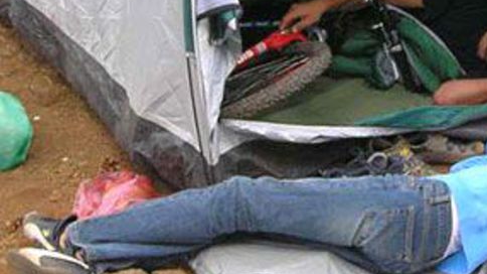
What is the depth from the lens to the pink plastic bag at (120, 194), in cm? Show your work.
Edge pixels: (72, 212), (151, 181)
Real size across the line of sight ≈ 23.3 cm
Size in the image = √((151 − 72)² + (212 − 181)²) = 85 px
Focal length ≈ 1320 px
Depth = focal length × real size ÷ size in the image = 1320 × 23.3 ÷ 85 = 361.8 cm
